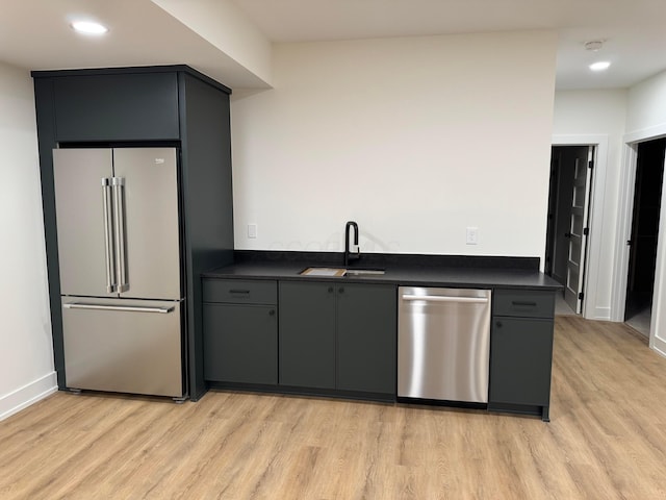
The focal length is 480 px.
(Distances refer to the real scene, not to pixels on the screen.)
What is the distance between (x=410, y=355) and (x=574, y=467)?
1.05 metres

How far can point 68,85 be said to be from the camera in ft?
10.2

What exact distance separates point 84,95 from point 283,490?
2.66 m

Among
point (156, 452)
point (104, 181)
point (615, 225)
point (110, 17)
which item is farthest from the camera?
point (615, 225)

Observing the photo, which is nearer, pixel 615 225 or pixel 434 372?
pixel 434 372

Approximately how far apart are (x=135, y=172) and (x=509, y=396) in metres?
2.71

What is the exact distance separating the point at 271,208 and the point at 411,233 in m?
1.09

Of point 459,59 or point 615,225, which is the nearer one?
point 459,59

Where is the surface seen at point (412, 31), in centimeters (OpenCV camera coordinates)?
(54, -148, 328)

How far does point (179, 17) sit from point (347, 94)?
5.01 feet

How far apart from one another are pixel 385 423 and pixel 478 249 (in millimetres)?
1400

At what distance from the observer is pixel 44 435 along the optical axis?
278cm

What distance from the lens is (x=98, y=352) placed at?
129 inches

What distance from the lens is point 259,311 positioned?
10.6ft

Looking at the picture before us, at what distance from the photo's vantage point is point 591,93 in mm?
4906

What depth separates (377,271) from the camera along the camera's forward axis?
11.5 feet

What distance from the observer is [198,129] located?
317 cm

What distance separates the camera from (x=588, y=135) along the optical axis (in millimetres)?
4953

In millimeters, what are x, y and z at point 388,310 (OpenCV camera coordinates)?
(352, 385, 3057)

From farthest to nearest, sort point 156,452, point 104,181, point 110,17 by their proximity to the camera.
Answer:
point 104,181 → point 156,452 → point 110,17

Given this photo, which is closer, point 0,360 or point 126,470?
point 126,470

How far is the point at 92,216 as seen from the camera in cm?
313

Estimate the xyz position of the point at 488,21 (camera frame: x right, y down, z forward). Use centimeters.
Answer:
(99, -145, 307)
